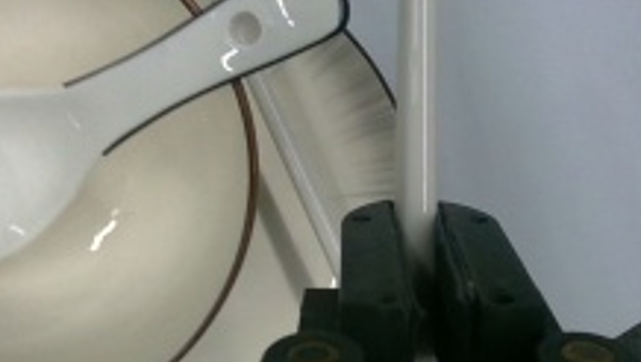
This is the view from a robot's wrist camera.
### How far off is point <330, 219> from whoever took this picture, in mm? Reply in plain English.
Depth: 208 mm.

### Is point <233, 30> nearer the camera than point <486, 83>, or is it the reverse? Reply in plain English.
Looks like point <233, 30>.

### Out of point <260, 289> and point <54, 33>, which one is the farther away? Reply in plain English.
It's point <260, 289>.

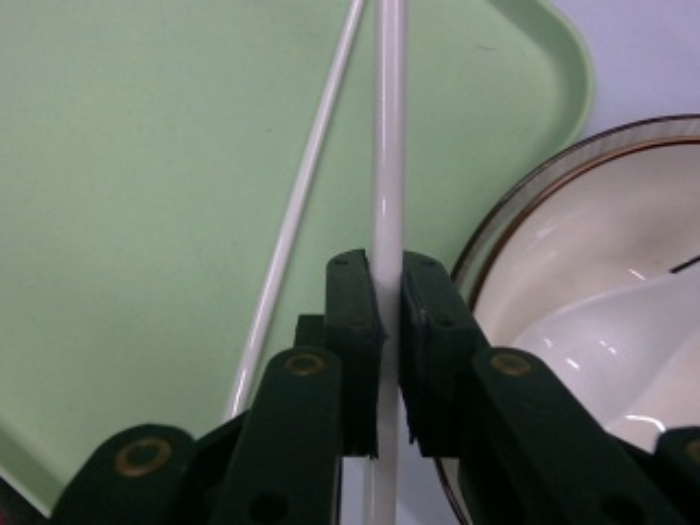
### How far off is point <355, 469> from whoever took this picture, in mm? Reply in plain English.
Depth: 178 mm.

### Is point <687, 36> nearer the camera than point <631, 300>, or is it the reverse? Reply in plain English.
Looks like point <631, 300>.

